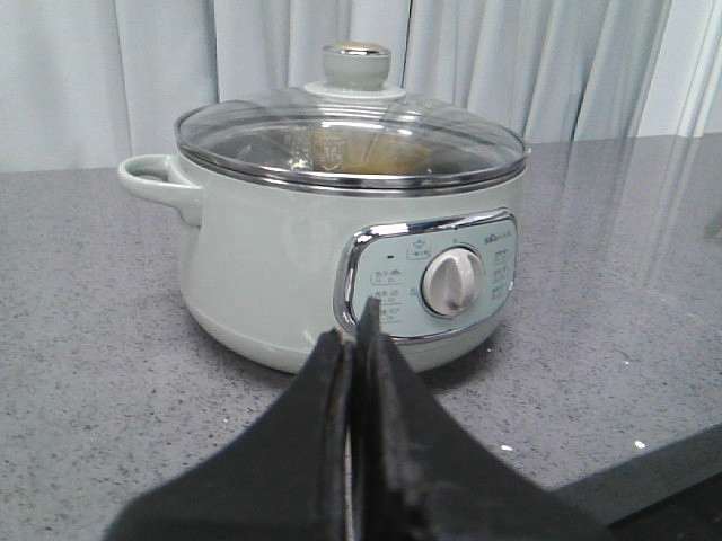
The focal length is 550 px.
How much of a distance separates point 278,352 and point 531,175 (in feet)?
2.009

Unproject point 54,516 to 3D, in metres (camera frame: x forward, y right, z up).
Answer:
(0.256, -0.141, -0.125)

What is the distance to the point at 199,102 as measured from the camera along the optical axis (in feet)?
2.514

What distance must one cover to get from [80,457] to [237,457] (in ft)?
0.882

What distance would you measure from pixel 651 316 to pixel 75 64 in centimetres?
69.6

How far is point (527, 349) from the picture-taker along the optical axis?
40.2 centimetres

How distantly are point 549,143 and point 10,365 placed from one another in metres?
0.937

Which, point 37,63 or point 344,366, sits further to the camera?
point 37,63

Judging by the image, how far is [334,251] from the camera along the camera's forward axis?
297mm

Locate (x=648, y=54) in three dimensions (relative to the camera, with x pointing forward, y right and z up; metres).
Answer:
(1.082, 0.555, 0.371)

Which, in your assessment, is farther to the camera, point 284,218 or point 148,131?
point 148,131

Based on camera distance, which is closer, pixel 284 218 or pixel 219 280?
pixel 284 218

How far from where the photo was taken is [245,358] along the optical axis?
1.228 feet

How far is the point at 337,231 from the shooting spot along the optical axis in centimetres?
29.3

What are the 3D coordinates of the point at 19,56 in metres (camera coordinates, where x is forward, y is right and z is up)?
(0.665, -0.408, 0.225)

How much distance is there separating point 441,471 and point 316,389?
33 mm

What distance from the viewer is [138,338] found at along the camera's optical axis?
1.275ft

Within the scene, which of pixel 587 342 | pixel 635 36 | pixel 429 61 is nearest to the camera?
pixel 587 342

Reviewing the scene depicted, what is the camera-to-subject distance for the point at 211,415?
32.2 centimetres

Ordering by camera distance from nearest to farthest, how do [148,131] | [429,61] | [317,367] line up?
1. [317,367]
2. [148,131]
3. [429,61]

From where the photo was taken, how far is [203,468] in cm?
6.6

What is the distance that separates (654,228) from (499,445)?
450 millimetres

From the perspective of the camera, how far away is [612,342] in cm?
42.0
